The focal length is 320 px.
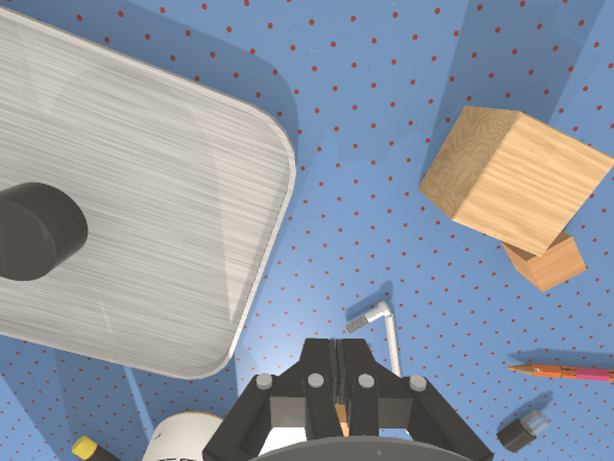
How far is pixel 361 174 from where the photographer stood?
168 mm

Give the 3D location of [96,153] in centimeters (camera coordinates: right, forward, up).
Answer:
(-10.4, 15.9, 3.8)

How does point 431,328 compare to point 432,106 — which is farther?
point 431,328

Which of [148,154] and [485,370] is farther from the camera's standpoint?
[485,370]

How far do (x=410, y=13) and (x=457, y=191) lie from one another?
8.0 centimetres

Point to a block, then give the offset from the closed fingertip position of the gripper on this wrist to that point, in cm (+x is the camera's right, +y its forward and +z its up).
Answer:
(549, 264), offset (11.4, 4.7, 2.7)

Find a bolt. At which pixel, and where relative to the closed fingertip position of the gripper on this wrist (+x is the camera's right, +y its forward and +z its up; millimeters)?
(368, 317), offset (28, 80, -9)

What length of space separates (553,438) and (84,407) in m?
0.361

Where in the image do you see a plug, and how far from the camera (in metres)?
[522, 431], 0.235 metres

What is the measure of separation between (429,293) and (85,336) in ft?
0.720

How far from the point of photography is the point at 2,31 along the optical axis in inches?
5.44

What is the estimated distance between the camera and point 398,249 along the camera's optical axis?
0.609 ft

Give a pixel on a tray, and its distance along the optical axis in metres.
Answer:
(140, 201), 0.170 metres

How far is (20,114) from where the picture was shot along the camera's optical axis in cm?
15.2

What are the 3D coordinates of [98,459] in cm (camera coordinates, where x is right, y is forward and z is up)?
(-15.9, 24.6, -17.5)

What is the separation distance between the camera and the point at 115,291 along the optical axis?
7.56 inches

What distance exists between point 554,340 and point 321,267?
16.6 cm

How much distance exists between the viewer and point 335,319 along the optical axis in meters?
0.206

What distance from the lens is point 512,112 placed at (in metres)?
0.119

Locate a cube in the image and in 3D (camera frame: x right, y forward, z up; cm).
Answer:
(512, 177), at (7.9, 12.3, 2.0)

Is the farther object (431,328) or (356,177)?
(431,328)

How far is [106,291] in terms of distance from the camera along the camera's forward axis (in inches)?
7.56

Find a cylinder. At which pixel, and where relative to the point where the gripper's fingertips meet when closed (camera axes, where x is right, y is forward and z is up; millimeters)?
(37, 231), offset (-134, 32, 44)
